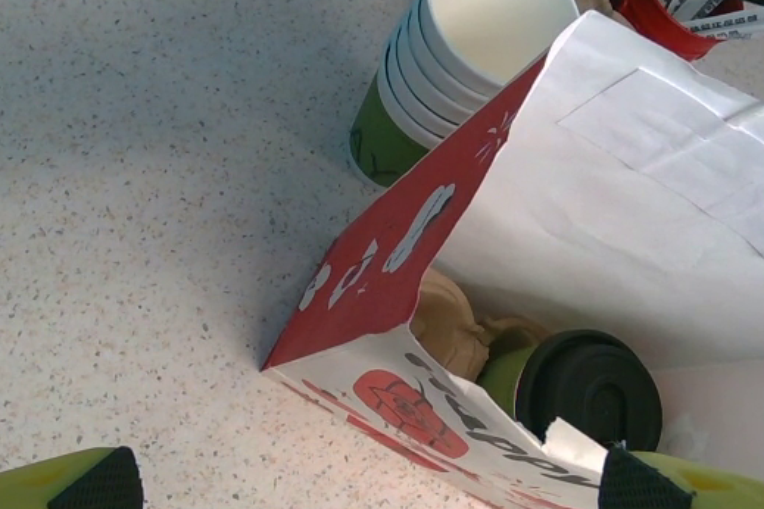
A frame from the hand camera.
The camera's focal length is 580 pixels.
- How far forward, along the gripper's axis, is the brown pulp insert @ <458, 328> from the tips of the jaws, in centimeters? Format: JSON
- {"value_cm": 24.6}
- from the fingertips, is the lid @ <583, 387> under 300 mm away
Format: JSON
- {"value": true}
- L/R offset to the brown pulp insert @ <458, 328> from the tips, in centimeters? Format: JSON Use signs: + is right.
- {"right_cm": 5.6}
